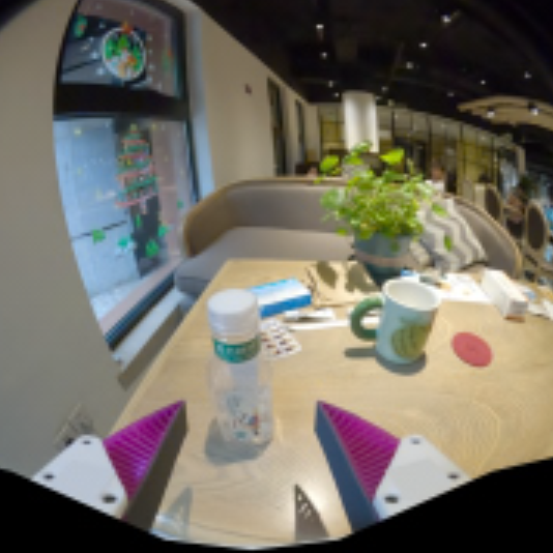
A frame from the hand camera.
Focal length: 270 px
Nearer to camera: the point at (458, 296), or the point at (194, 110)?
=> It's the point at (458, 296).
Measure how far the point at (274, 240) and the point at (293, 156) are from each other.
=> approx 382 centimetres
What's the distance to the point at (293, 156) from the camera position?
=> 460 centimetres, roughly.
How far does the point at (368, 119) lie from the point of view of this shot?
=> Roughly 435 centimetres from the viewpoint.
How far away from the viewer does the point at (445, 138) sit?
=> Roughly 471 centimetres from the viewpoint.
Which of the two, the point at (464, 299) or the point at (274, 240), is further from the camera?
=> The more distant is the point at (274, 240).
